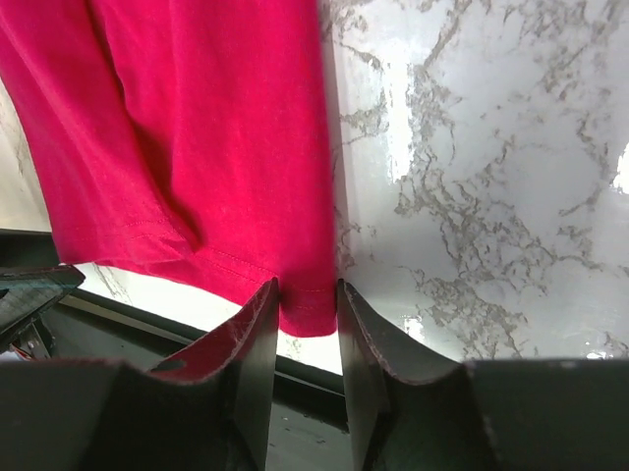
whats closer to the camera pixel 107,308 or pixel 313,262 pixel 313,262
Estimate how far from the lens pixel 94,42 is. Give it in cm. 16.2 centimetres
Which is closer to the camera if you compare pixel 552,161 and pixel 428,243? pixel 552,161
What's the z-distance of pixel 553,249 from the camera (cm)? 10.5 centimetres
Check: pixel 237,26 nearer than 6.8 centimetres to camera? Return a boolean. false
